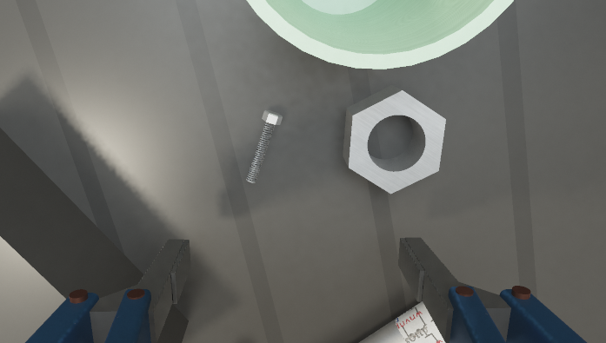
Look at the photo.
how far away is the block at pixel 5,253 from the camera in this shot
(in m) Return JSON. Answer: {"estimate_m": 0.146}
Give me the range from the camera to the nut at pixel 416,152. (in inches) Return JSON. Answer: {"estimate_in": 6.9}
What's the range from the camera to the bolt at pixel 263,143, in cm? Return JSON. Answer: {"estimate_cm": 18.0}
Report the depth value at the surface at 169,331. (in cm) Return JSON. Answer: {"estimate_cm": 18.8}
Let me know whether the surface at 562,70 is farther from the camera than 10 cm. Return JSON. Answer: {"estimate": true}
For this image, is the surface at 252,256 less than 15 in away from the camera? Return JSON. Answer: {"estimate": true}
